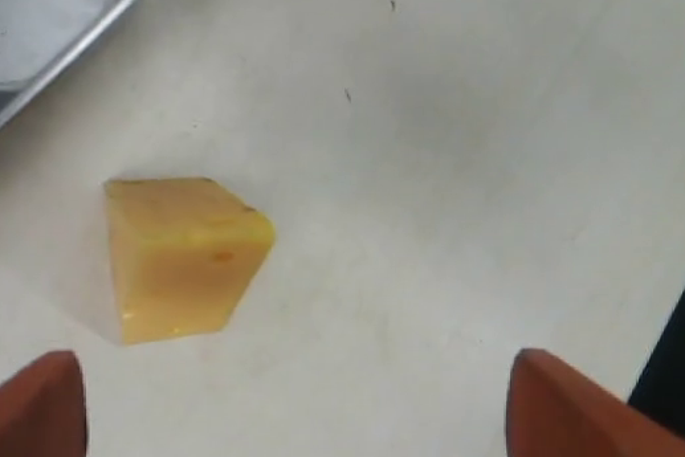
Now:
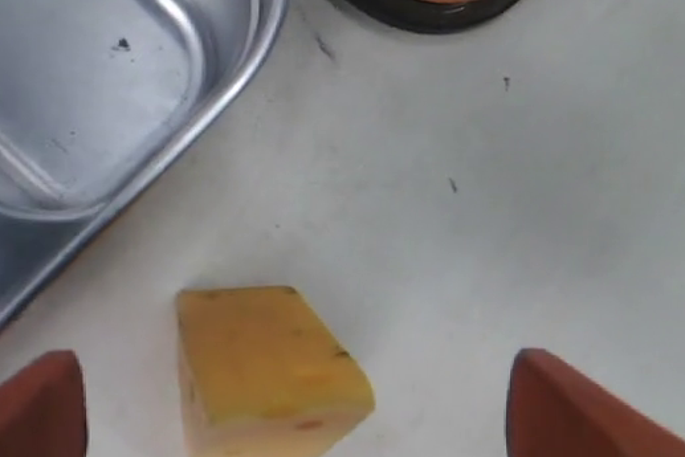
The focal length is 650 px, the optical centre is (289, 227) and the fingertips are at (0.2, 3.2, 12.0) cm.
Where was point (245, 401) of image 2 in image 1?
[169, 234]
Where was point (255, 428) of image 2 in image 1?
[176, 254]
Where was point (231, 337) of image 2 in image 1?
[156, 202]
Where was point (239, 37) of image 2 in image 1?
out of view
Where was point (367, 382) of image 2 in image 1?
[270, 224]
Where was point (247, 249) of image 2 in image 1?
[167, 145]
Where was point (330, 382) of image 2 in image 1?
[239, 223]
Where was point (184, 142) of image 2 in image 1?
[107, 22]
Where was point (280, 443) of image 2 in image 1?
[198, 280]
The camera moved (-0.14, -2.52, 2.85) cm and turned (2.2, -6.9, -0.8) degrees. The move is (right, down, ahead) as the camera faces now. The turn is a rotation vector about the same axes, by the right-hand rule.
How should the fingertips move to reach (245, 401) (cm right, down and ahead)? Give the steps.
Same point in image 1: (169, 234)
Lens distortion: small
With the camera's turn undone = (169, 234) rotated by (-2.2, 6.9, 0.8) degrees = (248, 258)
Disparity in y = 258 - 401 = -143 px
Pixels from centre = 258 - 227 = 31 px
Depth = (focal length * move down - pixels from centre * move ahead) / disparity = (650 * (-2.52) - 31 * 2.85) / (-143) = (-1638 - 88.35) / (-143) = -1726.35 / (-143) = 12.1 cm
Right of the camera = (x - centre x) * depth / focal length = (245 - 289) * 12.1 / 650 = -0.8 cm
Down from the camera = (y - centre y) * depth / focal length = (401 - 227) * 12.1 / 650 = 3.2 cm
From the fingertips = (right, down, depth) - fingertips = (-0.8, 3.2, 12.1) - (0.2, 3.2, 12.0) = (-1.0, 0.0, 0.1) cm
Between the fingers? yes
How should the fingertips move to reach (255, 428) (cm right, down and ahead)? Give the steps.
Same point in image 1: (176, 254)
Lens distortion: small
With the camera's turn undone = (176, 254) rotated by (-2.2, 6.9, 0.8) degrees = (255, 278)
Disparity in y = 278 - 428 = -150 px
Pixels from centre = 278 - 227 = 51 px
Depth = (focal length * move down - pixels from centre * move ahead) / disparity = (650 * (-2.52) - 51 * 2.85) / (-150) = (-1638 - 145.35) / (-150) = -1783.35 / (-150) = 11.9 cm
Right of the camera = (x - centre x) * depth / focal length = (255 - 289) * 11.9 / 650 = -0.6 cm
Down from the camera = (y - centre y) * depth / focal length = (428 - 227) * 11.9 / 650 = 3.7 cm
From the fingertips = (right, down, depth) - fingertips = (-0.6, 3.7, 11.9) - (0.2, 3.2, 12.0) = (-0.8, 0.5, -0.1) cm
Between the fingers? yes
